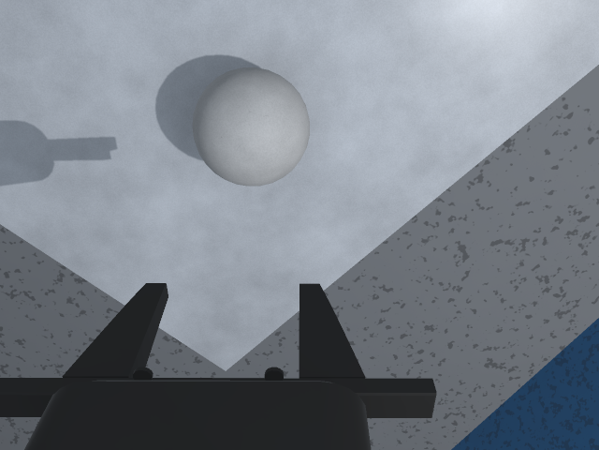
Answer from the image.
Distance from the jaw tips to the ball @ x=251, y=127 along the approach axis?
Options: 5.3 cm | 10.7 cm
10.7 cm

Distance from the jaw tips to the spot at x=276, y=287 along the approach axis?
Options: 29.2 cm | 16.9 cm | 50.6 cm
16.9 cm

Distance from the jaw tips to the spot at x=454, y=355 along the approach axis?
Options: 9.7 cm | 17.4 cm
17.4 cm

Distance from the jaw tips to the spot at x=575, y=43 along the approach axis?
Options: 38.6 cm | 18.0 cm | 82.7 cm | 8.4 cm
18.0 cm

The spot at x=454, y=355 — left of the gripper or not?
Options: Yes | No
No

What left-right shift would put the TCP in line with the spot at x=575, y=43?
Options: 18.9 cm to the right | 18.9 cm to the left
18.9 cm to the right

